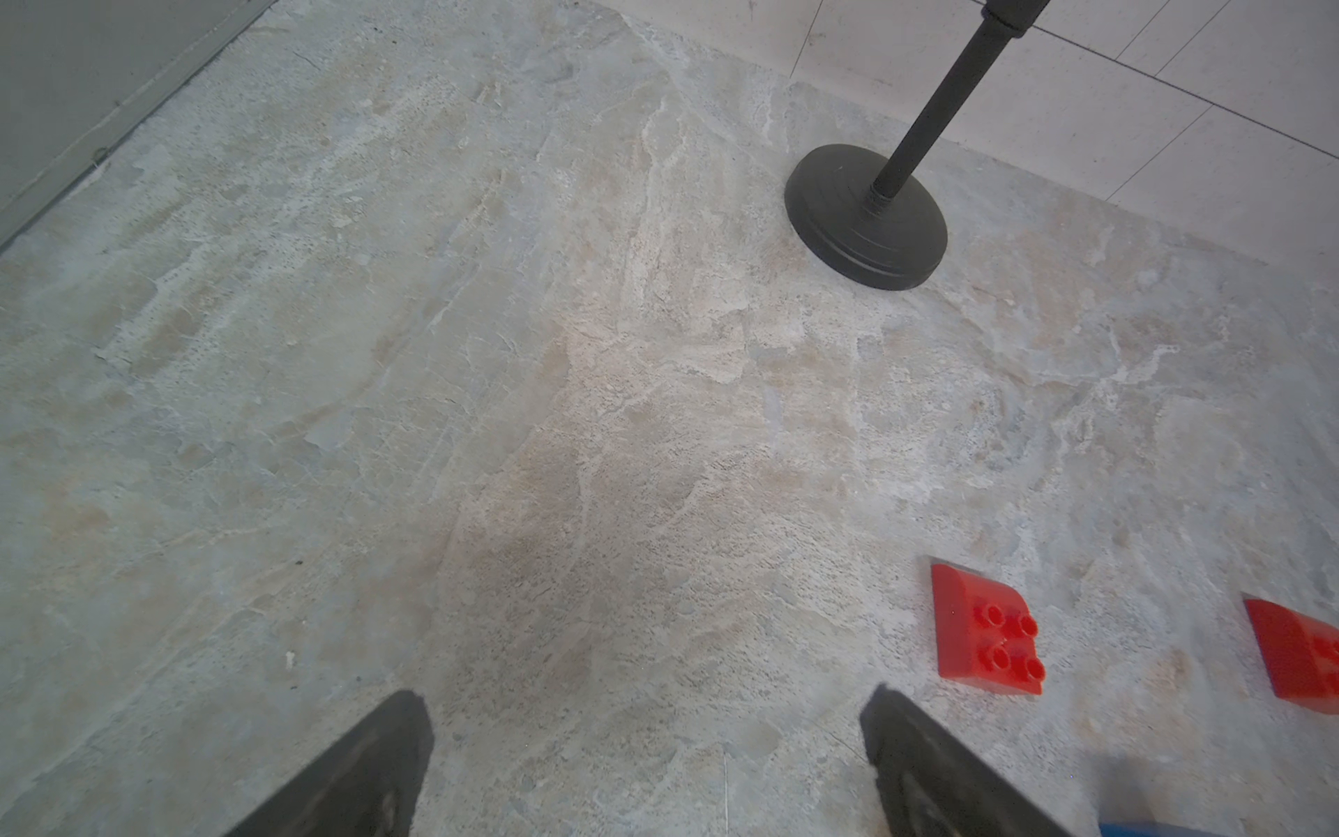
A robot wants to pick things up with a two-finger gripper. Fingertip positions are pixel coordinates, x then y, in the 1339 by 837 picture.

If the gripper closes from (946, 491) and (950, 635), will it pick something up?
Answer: No

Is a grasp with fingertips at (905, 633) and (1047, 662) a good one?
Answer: Yes

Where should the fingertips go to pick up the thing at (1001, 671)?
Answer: [[975, 557], [976, 718]]

